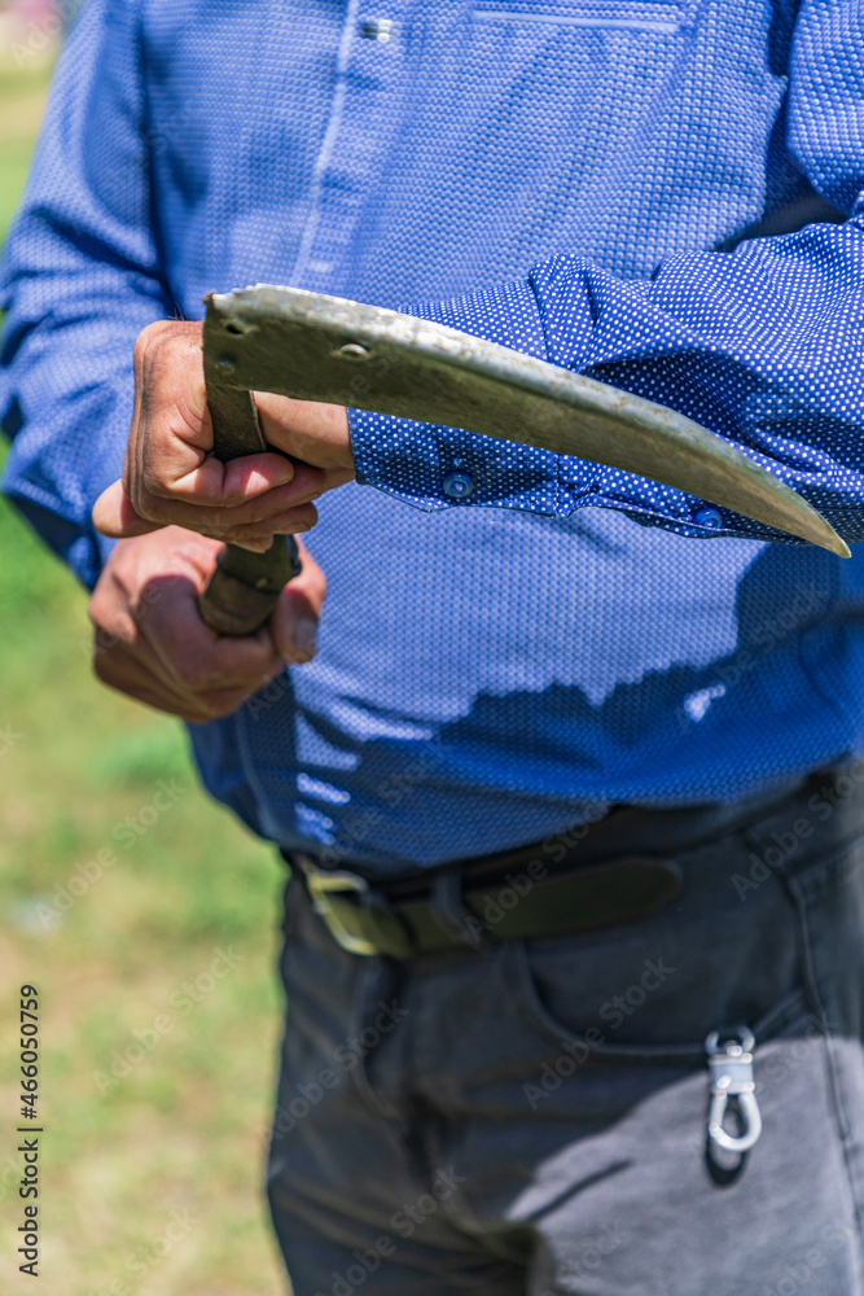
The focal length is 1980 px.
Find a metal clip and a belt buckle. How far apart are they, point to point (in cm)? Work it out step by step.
Metal clip: pixel (732, 1086), depth ≈ 86.6 cm
Belt buckle: pixel (324, 907), depth ≈ 92.9 cm
Offset across the image ≈ 19.5 cm
Depth offset = 92.9 − 86.6 = 6.3 cm
Total distance = √(offset across the image² + depth offset²) = √(19.5² + 6.3²) = 20.5 cm
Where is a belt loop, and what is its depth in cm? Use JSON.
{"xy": [456, 910], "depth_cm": 87.7}
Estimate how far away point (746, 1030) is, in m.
0.874
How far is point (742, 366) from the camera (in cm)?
67.4
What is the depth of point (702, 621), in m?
0.821
